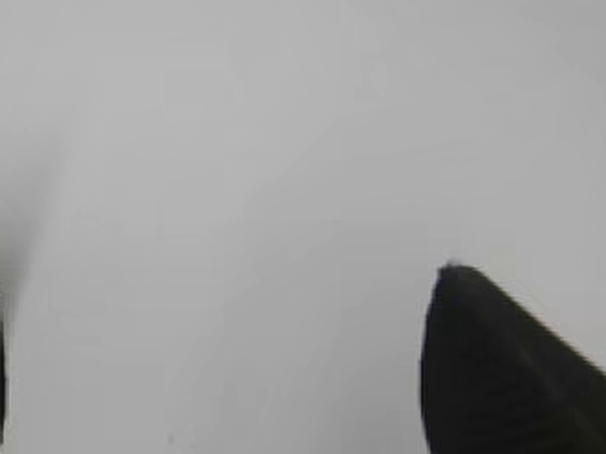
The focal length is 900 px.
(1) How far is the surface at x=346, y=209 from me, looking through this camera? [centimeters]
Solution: 44.8 centimetres
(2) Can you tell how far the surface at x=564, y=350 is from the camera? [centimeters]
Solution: 10.1 centimetres
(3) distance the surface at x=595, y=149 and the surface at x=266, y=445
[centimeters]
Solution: 23.3 centimetres
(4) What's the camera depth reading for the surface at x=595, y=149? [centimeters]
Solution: 48.1 centimetres
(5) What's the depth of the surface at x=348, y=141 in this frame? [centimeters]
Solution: 46.8 centimetres
